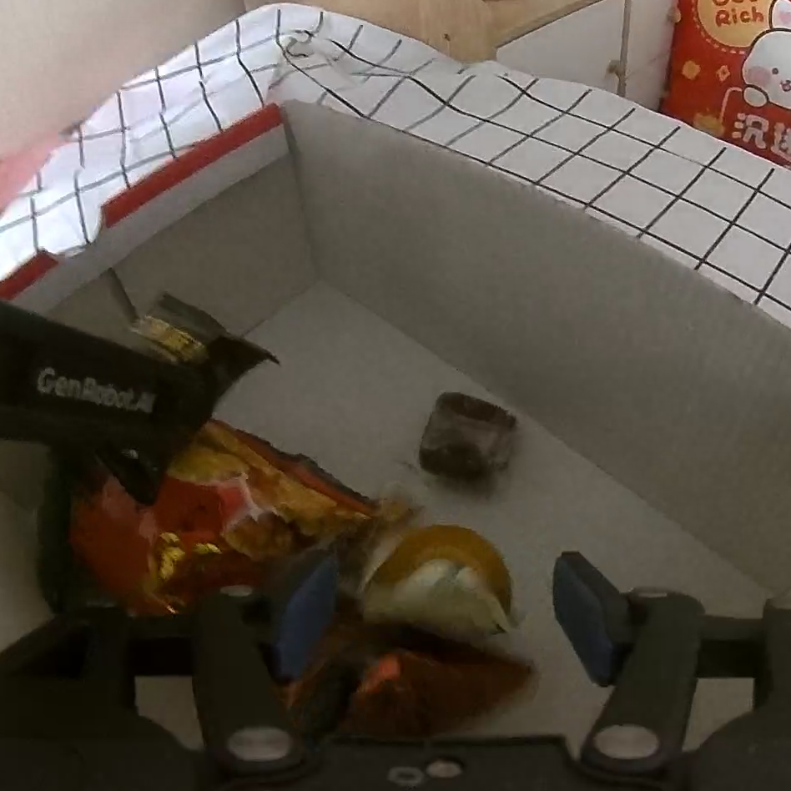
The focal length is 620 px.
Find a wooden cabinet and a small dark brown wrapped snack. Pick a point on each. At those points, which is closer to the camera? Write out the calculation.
Wooden cabinet: at (543, 11), depth ≈ 48.6 cm
Small dark brown wrapped snack: at (468, 436), depth ≈ 23.0 cm
Compare the depths: 23.0 < 48.6
Closer: small dark brown wrapped snack
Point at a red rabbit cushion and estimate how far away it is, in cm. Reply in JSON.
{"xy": [785, 69], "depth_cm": 63.5}
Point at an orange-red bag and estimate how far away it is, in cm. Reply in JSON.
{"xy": [209, 511], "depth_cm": 17.9}
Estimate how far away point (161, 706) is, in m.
0.18
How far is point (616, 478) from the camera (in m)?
0.24
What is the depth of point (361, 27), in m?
0.46
